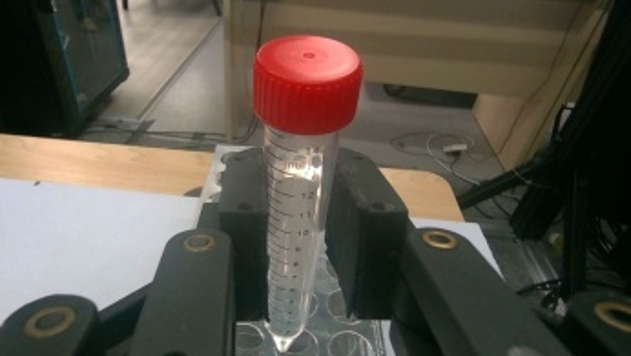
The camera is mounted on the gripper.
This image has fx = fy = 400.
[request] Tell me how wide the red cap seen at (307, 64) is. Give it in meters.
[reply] 0.019 meters
